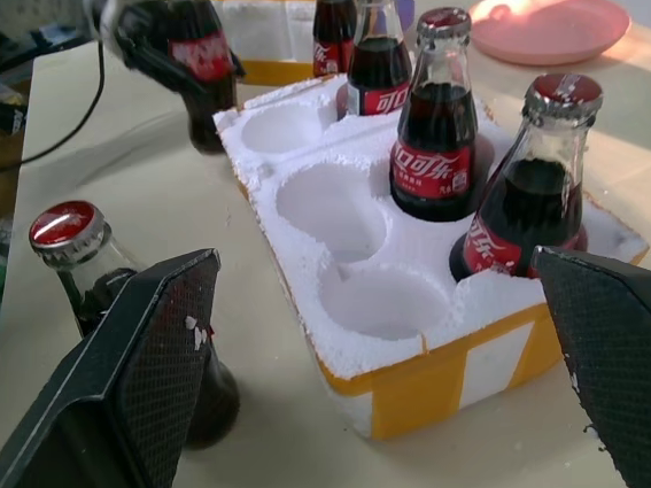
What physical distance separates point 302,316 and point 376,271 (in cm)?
6.9

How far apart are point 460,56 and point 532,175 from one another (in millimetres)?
80

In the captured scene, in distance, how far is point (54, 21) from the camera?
15.06 inches

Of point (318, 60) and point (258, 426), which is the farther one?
point (318, 60)

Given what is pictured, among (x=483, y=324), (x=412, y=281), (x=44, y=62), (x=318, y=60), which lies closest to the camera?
(x=483, y=324)

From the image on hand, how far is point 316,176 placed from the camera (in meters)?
0.301

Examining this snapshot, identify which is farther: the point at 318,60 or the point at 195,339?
the point at 318,60

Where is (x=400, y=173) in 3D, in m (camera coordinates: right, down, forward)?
(0.048, -0.045, 0.291)

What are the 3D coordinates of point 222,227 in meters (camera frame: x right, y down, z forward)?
(-0.090, -0.014, 0.396)

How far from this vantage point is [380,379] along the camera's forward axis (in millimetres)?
198

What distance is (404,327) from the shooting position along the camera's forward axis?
22.8cm

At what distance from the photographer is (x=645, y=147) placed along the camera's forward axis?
1.368 feet

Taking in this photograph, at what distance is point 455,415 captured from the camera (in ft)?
0.884

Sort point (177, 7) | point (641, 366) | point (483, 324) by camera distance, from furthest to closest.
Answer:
1. point (177, 7)
2. point (483, 324)
3. point (641, 366)

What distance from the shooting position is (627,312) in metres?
0.072

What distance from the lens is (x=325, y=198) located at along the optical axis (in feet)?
0.997

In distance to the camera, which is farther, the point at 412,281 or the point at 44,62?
the point at 44,62

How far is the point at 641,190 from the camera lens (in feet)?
1.255

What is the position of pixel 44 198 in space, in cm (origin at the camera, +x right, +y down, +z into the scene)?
(-28.8, -4.7, 45.3)

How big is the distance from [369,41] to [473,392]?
0.776 ft

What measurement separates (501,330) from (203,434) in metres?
0.176

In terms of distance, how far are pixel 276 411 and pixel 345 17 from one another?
0.333m

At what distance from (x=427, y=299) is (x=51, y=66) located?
2.355 feet
